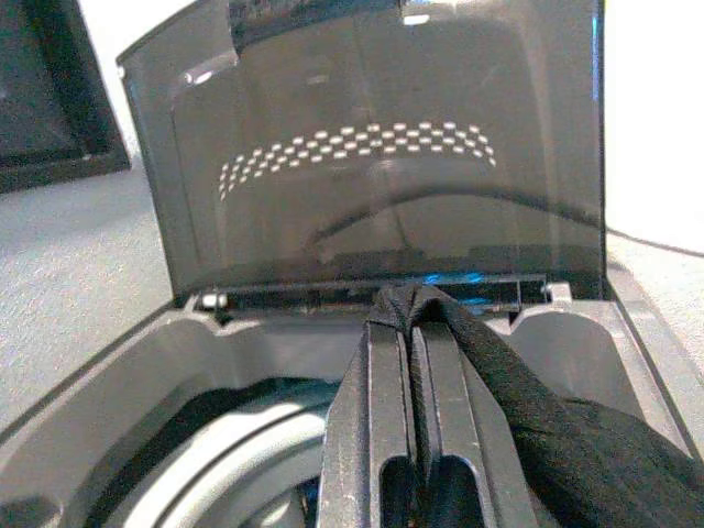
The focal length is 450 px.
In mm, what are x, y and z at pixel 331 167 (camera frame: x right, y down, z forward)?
(-19, -82, 398)

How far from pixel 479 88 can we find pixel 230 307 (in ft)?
1.032

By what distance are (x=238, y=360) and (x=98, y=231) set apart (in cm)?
26.2

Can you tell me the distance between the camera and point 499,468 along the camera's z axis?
67 mm

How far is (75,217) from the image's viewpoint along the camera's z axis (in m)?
0.525

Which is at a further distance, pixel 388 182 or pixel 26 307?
pixel 26 307

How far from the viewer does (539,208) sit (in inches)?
13.74

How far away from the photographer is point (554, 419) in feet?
0.268

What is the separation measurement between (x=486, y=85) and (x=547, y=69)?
0.137ft

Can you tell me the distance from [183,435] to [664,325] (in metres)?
0.418

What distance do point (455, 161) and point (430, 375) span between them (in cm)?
30.5

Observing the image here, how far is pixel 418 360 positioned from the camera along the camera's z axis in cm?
8.5

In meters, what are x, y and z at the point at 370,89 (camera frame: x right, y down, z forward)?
(0.015, -0.138, 0.360)

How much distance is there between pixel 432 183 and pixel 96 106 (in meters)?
0.506

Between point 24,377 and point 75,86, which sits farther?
point 75,86

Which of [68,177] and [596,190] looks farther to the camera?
[68,177]

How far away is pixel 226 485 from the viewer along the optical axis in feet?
1.416

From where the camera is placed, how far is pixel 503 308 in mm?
347

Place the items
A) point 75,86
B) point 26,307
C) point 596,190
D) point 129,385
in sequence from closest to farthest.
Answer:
point 596,190, point 129,385, point 26,307, point 75,86

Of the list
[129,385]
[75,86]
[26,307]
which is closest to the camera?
[129,385]

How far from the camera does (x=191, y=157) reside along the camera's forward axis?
0.436m

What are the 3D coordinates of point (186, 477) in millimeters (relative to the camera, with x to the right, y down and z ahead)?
(-158, 208, 419)

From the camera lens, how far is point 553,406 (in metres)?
0.084
